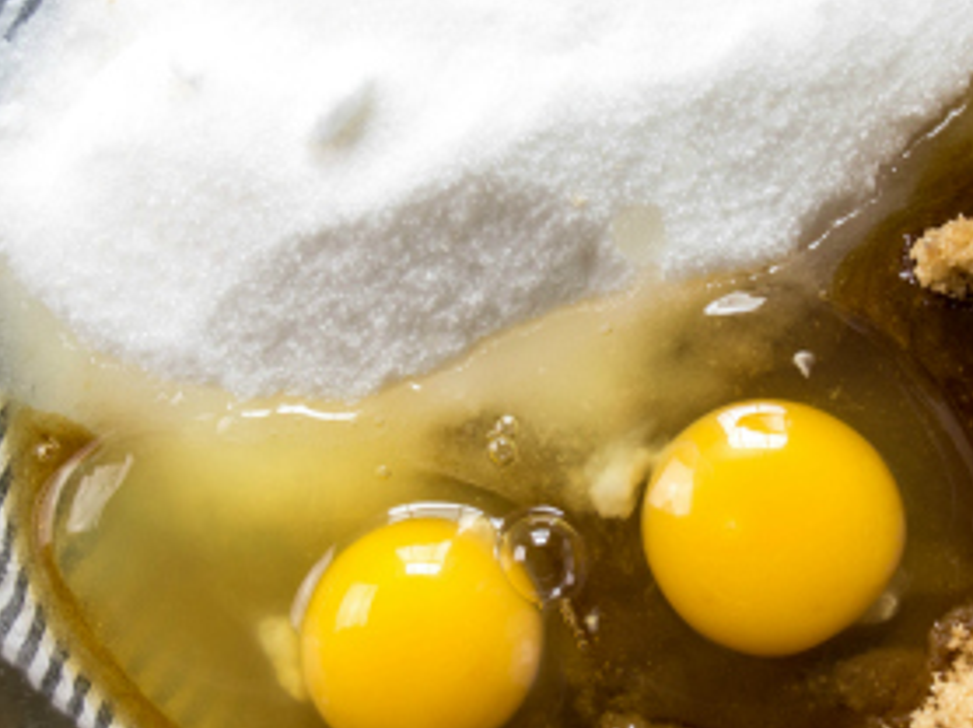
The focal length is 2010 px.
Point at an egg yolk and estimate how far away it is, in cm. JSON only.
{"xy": [771, 526], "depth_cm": 27.9}
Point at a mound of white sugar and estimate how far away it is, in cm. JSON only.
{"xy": [491, 26], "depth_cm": 27.4}
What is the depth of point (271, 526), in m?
0.29
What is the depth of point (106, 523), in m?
0.29
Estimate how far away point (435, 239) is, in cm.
27.5
